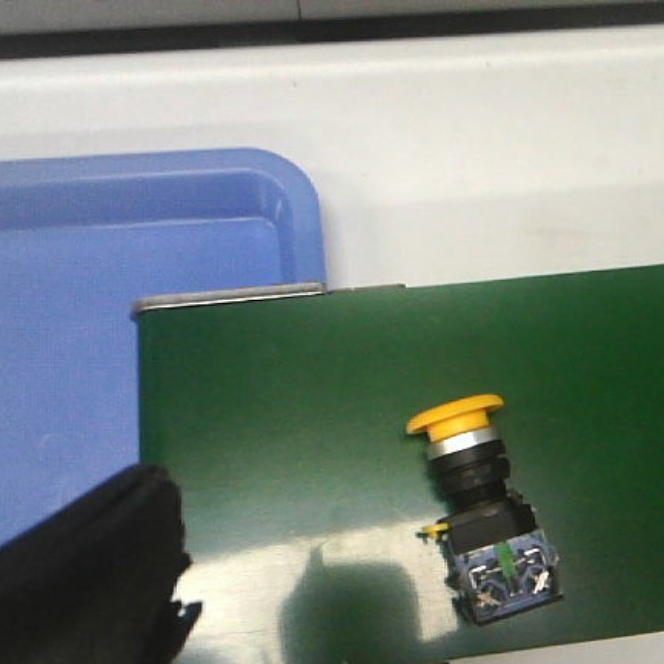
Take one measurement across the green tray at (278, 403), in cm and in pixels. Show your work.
Actual span ≈ 14.4 cm
Opposite edges: (532, 279), (566, 641)
Span in pixels = √((566 − 532)² + (641 − 279)²) = 364 px
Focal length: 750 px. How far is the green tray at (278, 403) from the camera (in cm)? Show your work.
Distance = focal length × actual span / span in pixels = 750 × 14.4 / 364 = 29.7 cm
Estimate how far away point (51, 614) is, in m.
0.071
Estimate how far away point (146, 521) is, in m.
0.089
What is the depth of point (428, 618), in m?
0.277
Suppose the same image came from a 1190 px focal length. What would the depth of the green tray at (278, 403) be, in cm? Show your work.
Distance = focal length × actual span / span in pixels = 1190 × 14.4 / 364 = 47.1 cm
